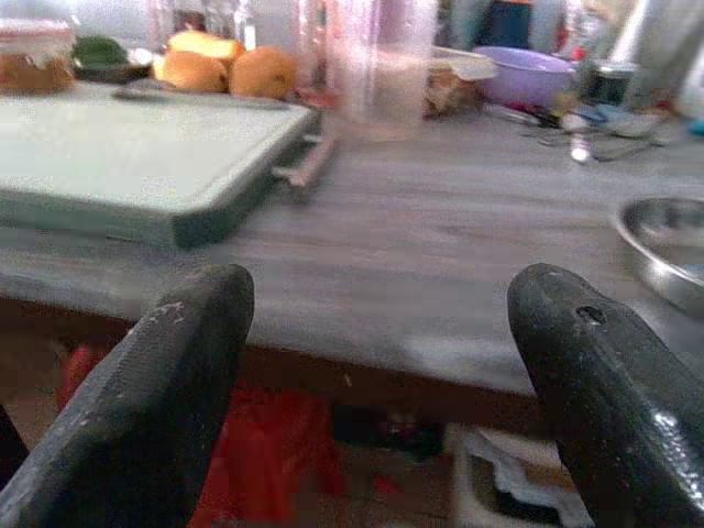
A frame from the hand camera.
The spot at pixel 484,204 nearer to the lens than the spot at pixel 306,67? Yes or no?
yes

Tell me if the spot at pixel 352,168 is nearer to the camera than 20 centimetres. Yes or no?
no

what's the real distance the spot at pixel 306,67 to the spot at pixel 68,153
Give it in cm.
33.6

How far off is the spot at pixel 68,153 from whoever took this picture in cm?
30.9

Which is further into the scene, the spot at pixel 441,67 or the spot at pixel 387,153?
spot at pixel 441,67

